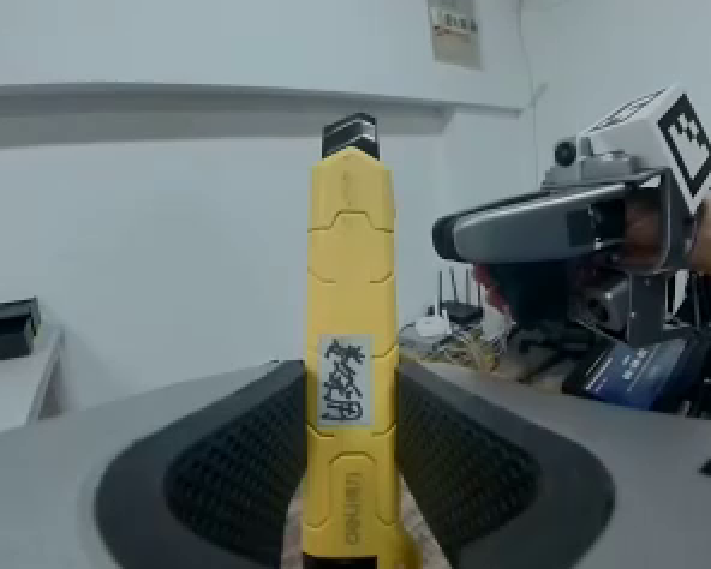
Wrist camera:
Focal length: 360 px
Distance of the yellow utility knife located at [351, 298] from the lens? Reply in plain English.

From where the picture was taken, the yellow utility knife located at [351, 298] is about 0.107m away.

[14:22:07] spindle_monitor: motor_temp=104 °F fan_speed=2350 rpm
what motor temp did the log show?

104 °F

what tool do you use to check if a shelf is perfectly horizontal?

a spirit level

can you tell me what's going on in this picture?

a gripper with two dark jaws is holding a yellow utility knife upright in front of a pale wall, with another handheld device and some electronics off to the right.

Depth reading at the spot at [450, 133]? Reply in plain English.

The distance from the camera to the spot at [450, 133] is 1.691m.

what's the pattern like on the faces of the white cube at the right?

black and white square marker

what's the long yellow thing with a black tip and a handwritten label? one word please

knife

